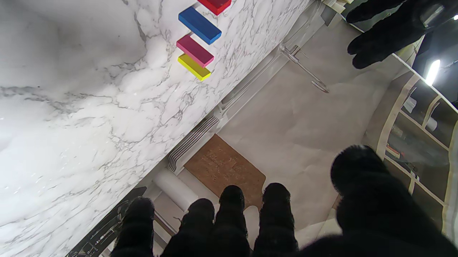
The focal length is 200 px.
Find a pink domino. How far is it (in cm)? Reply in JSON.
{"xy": [190, 46], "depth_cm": 23.3}
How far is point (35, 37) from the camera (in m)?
0.111
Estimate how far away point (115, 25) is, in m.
0.148
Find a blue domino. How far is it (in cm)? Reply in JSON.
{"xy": [191, 18], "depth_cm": 20.2}
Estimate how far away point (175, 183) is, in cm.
62.5
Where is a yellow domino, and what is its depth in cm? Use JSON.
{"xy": [204, 74], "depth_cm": 26.1}
